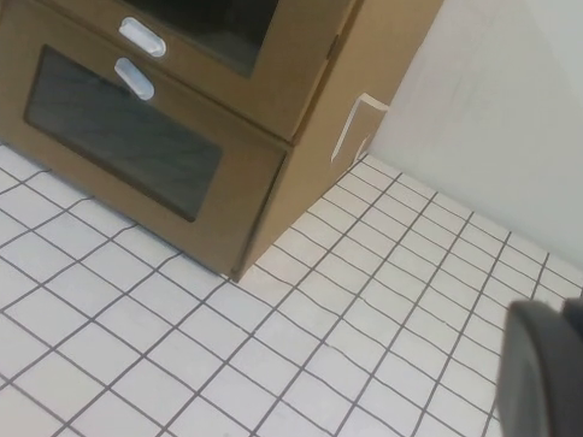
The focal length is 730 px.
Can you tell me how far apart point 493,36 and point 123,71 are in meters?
0.417

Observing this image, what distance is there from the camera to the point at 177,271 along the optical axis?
0.602m

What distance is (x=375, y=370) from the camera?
1.962ft

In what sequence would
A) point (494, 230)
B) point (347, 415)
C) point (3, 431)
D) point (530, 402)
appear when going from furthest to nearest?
point (494, 230) → point (347, 415) → point (3, 431) → point (530, 402)

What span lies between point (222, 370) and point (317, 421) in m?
0.079

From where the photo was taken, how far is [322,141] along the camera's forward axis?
0.610m

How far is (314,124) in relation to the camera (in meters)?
0.547

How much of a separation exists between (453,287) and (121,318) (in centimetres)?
34.6

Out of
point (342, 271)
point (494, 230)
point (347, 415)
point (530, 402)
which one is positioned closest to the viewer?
point (530, 402)

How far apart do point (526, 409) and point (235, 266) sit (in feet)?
1.669

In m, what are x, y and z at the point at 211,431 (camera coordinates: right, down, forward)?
(-0.054, 0.144, 0.493)

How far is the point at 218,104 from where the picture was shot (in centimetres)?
54.4

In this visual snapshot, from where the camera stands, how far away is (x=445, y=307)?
2.300 ft

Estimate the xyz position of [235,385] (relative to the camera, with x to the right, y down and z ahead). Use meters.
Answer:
(-0.041, 0.122, 0.531)

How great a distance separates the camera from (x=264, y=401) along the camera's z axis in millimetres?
530

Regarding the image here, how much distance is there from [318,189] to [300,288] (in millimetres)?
134

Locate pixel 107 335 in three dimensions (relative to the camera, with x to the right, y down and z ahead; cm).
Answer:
(-13.3, 8.5, 52.5)

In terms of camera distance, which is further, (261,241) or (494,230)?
(494,230)

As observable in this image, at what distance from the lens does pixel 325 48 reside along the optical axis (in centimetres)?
48.9

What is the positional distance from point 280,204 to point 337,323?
0.117 meters

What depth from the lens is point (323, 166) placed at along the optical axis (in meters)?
0.684

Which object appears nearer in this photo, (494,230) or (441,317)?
(441,317)

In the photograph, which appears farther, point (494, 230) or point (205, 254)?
point (494, 230)
